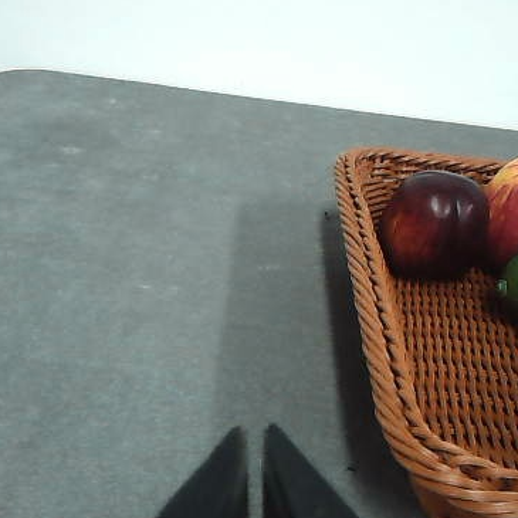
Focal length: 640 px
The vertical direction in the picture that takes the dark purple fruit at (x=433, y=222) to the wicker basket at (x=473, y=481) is down.
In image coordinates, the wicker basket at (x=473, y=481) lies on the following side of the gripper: right.
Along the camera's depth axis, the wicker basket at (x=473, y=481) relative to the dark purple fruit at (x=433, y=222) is closer.
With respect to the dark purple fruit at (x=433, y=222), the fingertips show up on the left side of the frame.
